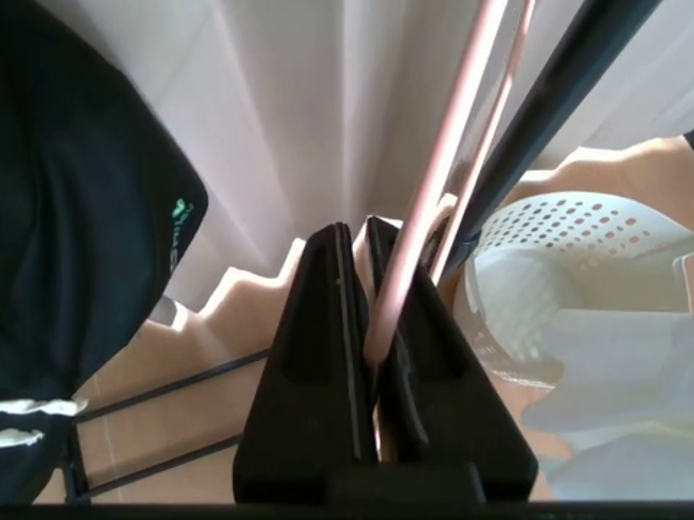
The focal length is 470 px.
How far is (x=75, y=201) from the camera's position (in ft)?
1.13

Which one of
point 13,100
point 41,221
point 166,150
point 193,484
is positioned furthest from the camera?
point 193,484

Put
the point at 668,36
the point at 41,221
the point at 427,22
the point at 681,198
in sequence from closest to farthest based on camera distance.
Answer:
the point at 41,221
the point at 427,22
the point at 668,36
the point at 681,198

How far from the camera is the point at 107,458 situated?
1.08 m

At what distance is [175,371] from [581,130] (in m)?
1.11

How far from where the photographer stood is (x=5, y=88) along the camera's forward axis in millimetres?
264

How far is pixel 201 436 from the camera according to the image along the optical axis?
3.624 ft

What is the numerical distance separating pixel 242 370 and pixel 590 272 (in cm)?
85.9

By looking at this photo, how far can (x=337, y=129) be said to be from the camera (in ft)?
2.14

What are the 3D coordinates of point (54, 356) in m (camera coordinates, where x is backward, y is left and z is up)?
(-0.347, 0.223, -0.073)

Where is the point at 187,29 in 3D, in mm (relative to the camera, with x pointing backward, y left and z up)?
(-463, 160, 231)

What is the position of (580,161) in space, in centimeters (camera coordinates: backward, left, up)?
(-132.8, -63.4, 27.1)

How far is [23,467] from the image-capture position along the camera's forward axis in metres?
0.36

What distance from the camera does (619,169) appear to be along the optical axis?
1325mm

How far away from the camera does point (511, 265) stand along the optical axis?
1209mm

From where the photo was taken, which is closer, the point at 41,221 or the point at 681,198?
the point at 41,221

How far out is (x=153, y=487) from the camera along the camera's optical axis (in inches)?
41.90

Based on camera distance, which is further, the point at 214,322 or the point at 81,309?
the point at 214,322

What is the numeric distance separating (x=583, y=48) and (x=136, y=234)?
0.36 metres

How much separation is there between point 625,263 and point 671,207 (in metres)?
0.38

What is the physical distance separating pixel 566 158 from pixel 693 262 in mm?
438

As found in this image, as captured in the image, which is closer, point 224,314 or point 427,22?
point 427,22

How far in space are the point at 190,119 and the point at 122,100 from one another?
201 millimetres
